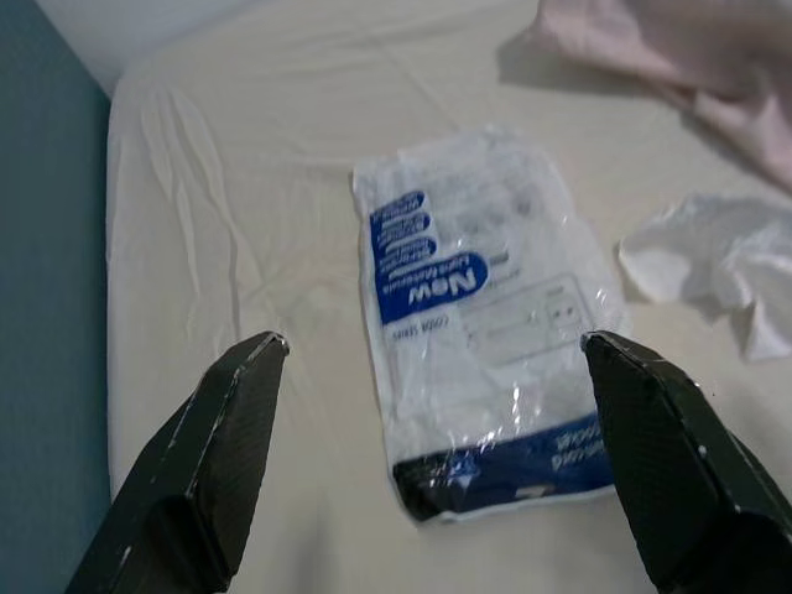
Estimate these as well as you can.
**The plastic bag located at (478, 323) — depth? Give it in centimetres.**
Around 36.9 centimetres

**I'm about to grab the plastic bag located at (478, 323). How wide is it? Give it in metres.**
Around 0.185 metres

